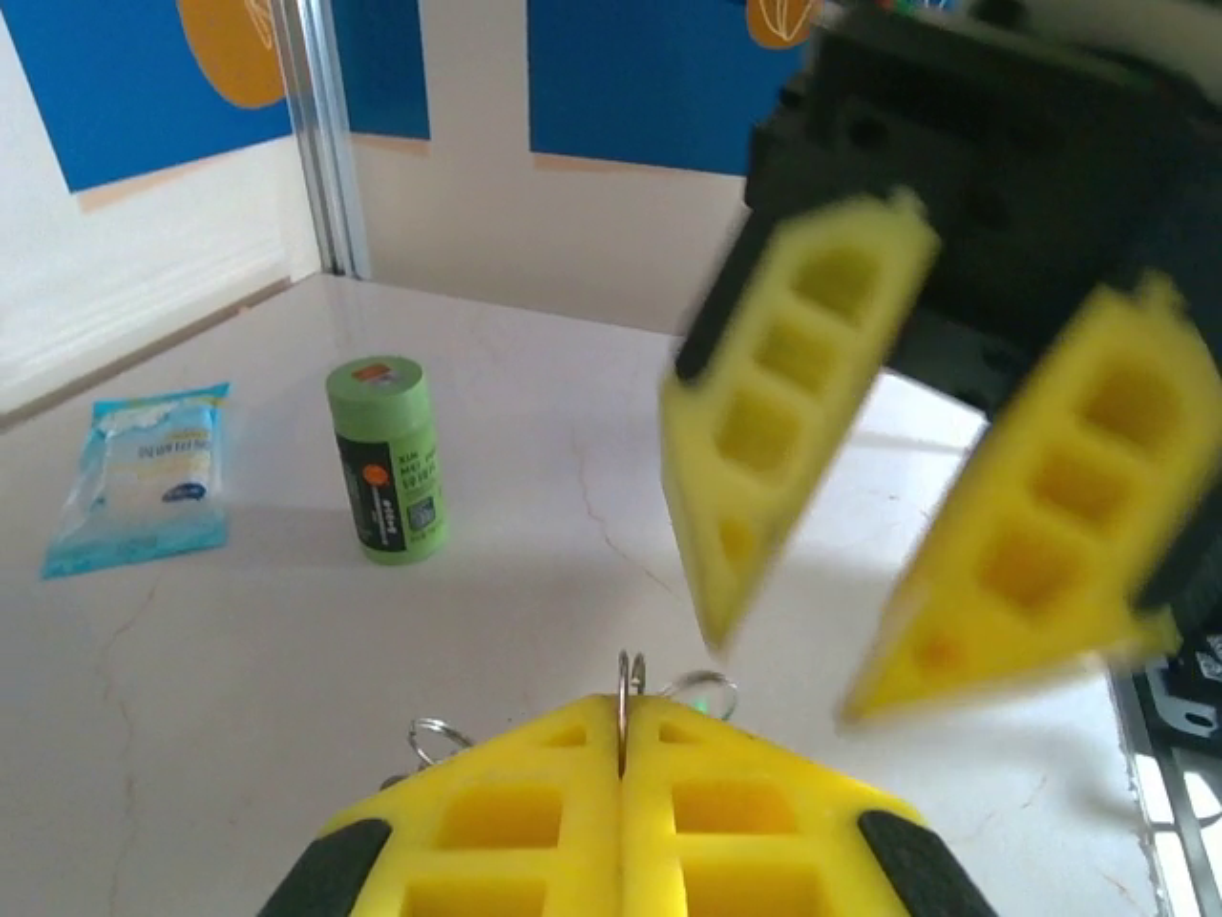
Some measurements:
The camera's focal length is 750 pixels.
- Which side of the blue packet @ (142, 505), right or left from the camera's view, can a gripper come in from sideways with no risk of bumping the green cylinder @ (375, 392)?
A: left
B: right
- A: left
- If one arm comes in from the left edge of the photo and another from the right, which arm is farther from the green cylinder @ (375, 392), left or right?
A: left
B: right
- B: right
